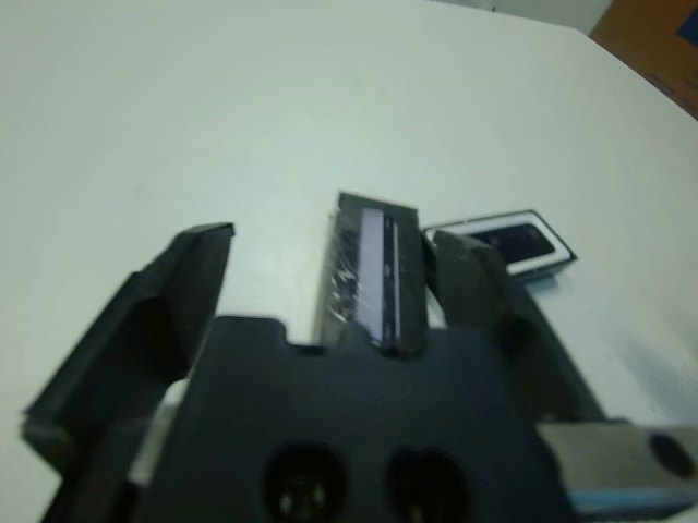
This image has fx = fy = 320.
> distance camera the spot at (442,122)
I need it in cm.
36.8
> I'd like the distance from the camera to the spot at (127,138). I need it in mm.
247
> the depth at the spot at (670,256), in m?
0.329
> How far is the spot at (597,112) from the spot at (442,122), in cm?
32.2
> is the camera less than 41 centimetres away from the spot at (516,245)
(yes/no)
Yes
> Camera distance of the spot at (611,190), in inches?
14.6
